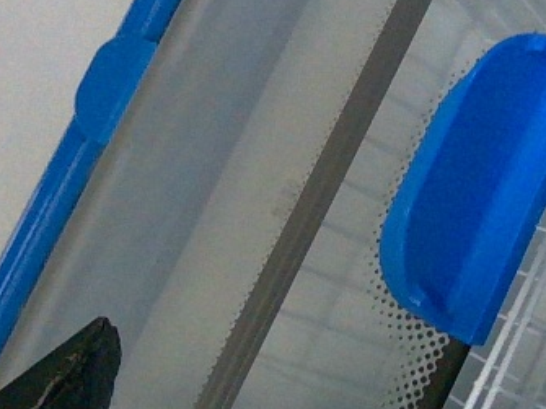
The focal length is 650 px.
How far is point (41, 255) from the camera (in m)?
0.460
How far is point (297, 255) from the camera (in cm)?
22.4
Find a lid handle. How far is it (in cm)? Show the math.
Position in the image: (491, 186)
Edges: (418, 148), (545, 207)
Apparent span = √((545 − 418)² + (207 − 148)²) = 140 px
Physical span ≈ 3.7 cm
Distance = focal length × physical span / apparent span = 650 × 3.7 / 140 = 17.2 cm
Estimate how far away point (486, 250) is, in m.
0.167
